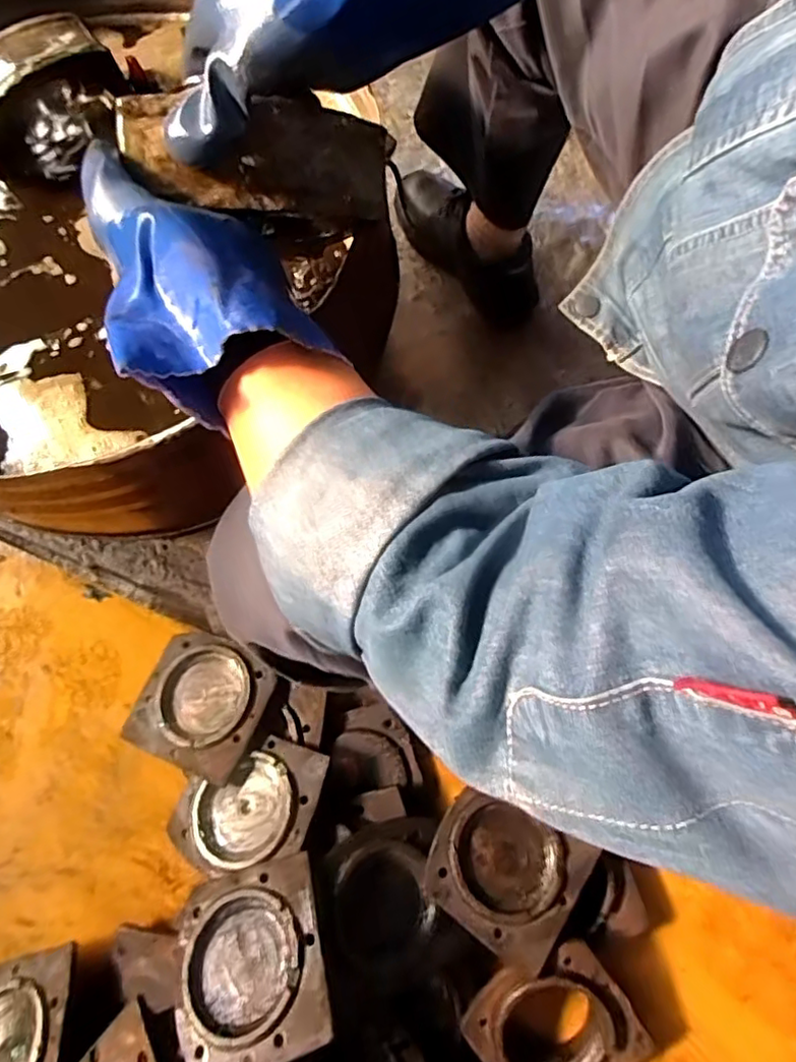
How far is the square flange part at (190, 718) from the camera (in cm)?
76.1
